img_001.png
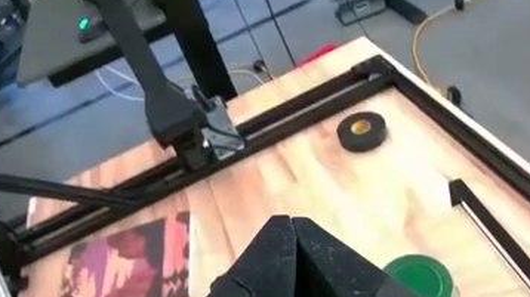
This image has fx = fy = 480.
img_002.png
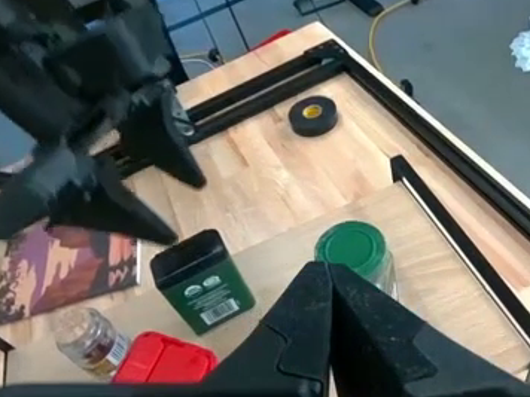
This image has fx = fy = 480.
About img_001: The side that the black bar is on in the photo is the left.
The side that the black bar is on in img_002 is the right.
